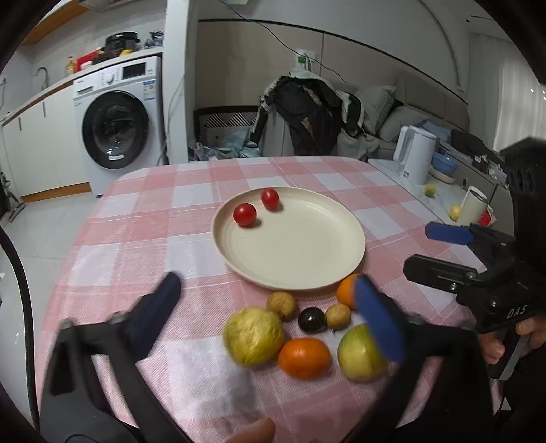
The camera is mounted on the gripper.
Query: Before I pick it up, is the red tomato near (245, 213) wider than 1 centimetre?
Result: Yes
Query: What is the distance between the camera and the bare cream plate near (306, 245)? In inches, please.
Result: It's roughly 10.4 inches from the lens.
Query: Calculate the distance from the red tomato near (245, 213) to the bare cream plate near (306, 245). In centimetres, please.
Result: Roughly 8.9 centimetres.
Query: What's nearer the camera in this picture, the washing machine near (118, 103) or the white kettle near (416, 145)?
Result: The white kettle sits closer.
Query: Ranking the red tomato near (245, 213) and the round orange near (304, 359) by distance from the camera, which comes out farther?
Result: The red tomato is more distant.
